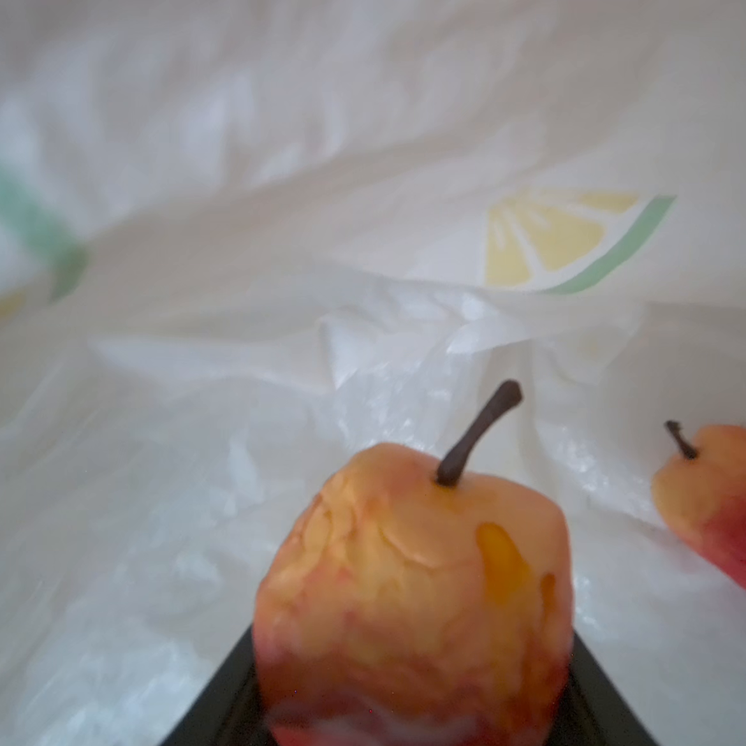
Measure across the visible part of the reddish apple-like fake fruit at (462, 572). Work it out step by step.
True size ≈ 5.0 cm
Edge pixels: (268, 572), (570, 572)
Size in pixels = 570 - 268 = 302 px
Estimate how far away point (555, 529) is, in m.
0.074
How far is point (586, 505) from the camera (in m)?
0.207
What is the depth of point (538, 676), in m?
0.063
